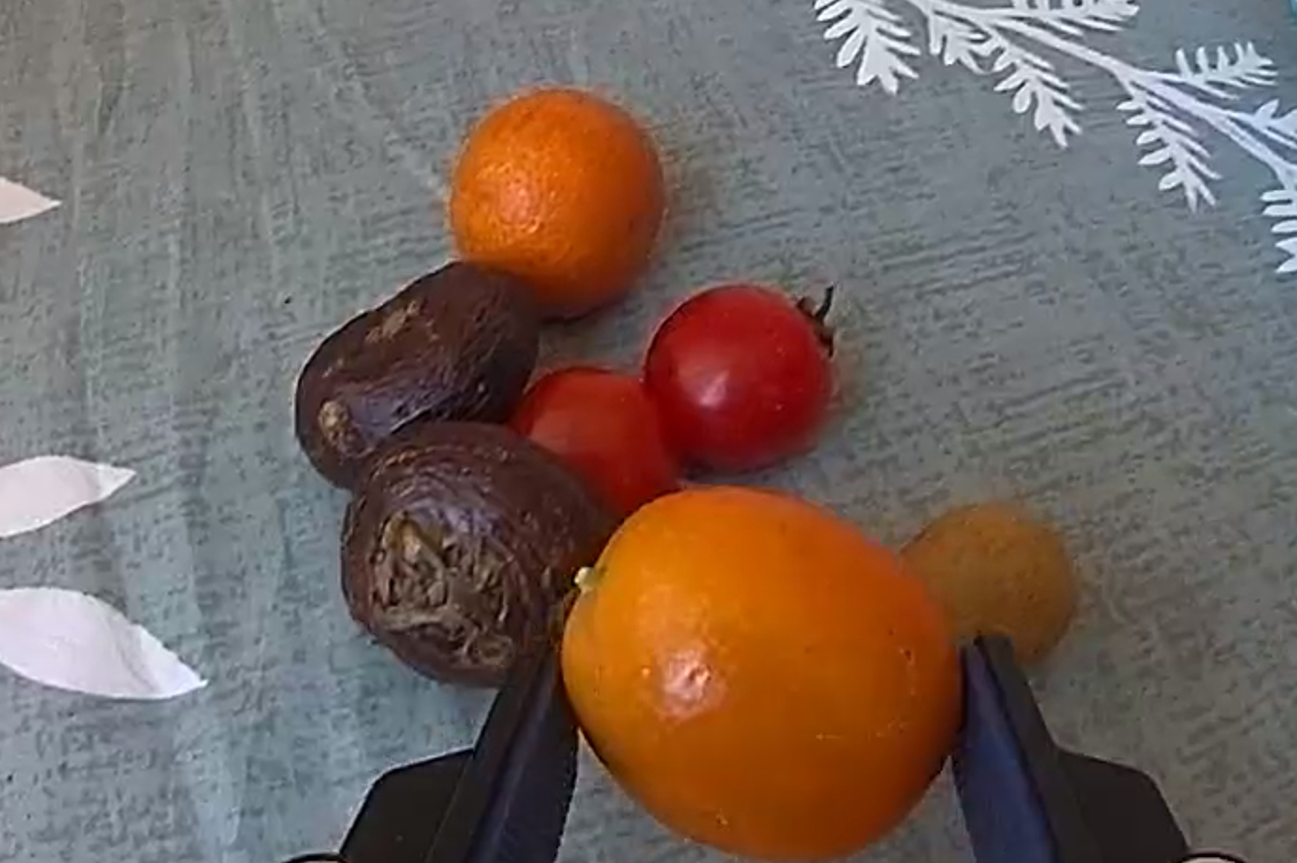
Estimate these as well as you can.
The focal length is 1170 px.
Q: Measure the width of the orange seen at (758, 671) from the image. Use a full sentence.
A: To fit around the orange seen at (758, 671), the fingers should spread 3.9 centimetres.
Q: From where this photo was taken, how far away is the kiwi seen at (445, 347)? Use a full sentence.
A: From the viewpoint of this photo, the kiwi seen at (445, 347) is 16.2 centimetres away.
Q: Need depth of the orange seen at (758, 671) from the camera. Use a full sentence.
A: The orange seen at (758, 671) appears at a camera distance of 10.2 centimetres.
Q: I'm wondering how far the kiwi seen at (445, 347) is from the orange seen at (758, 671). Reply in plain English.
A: Straight-line distance, the orange seen at (758, 671) to the kiwi seen at (445, 347): 8.0 centimetres.
